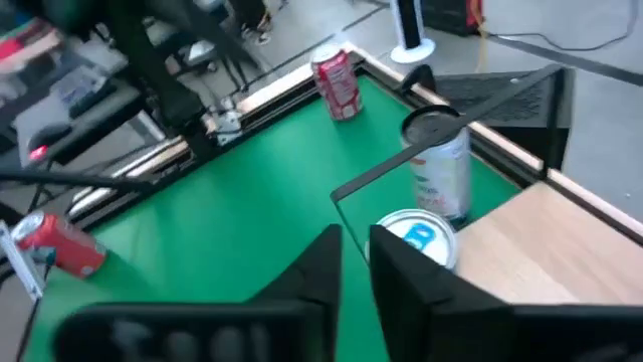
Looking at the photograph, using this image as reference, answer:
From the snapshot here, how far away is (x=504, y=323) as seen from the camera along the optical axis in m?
0.04

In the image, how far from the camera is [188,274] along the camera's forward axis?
49.2cm

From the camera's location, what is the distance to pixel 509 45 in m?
2.13

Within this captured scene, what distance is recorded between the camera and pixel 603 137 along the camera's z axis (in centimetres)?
136.9

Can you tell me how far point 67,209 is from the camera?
0.72 m

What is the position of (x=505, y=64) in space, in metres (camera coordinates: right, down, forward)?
(1.133, -0.739, 2.023)

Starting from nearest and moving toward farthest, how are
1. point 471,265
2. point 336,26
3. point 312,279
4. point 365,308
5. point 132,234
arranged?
1. point 312,279
2. point 471,265
3. point 365,308
4. point 132,234
5. point 336,26

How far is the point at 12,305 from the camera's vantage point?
1.940ft

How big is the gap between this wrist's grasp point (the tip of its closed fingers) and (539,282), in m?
0.25

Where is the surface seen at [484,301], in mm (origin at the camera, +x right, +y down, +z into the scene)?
(29, 22, 60)

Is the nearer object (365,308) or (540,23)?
(365,308)

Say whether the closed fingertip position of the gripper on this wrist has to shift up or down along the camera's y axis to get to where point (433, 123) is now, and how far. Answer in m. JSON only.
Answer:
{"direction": "up", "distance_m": 0.071}

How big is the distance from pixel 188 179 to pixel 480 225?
55.1 centimetres

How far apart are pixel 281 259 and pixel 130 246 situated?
1.055 feet

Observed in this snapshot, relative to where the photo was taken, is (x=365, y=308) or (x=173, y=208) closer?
(x=365, y=308)

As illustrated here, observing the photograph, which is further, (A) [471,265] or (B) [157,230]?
(B) [157,230]

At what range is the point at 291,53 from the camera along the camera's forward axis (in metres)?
3.16

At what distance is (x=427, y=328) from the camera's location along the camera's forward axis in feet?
0.20

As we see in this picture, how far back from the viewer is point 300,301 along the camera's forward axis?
0.194 feet

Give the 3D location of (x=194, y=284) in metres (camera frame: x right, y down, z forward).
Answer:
(-0.190, 0.147, 0.474)

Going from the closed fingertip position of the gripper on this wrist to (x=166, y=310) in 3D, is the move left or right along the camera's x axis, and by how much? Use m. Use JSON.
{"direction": "left", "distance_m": 0.027}

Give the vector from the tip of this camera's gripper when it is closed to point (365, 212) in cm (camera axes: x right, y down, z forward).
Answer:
(4.5, 2.2, 34.0)

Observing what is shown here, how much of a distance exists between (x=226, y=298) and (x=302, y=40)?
324.0cm

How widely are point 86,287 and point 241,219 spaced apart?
0.978 feet

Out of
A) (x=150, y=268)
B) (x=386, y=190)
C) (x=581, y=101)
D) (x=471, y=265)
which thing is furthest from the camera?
(x=581, y=101)

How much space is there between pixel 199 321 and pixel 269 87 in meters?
0.79

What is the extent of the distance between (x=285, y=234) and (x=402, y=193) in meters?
0.18
